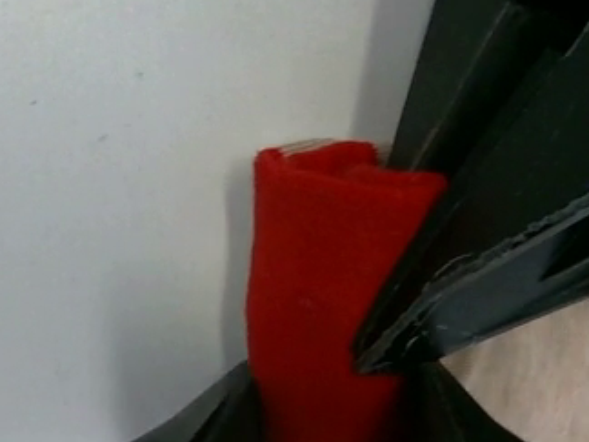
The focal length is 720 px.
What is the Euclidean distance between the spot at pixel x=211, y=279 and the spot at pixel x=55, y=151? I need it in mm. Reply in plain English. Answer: Roughly 37 mm in a straight line.
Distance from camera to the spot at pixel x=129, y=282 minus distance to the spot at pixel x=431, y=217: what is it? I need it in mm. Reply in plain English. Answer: Around 25 mm deeper.
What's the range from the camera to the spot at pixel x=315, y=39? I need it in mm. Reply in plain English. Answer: Maybe 137 mm.
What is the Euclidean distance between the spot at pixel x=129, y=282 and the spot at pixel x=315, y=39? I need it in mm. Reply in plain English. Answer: Best guess: 58 mm.
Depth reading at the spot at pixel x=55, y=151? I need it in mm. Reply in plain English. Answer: Its depth is about 133 mm.
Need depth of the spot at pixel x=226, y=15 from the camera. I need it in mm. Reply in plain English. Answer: 133 mm or so.
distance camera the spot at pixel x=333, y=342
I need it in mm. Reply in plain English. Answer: Maybe 125 mm.
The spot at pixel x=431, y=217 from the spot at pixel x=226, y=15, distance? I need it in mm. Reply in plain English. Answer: Best guess: 53 mm.
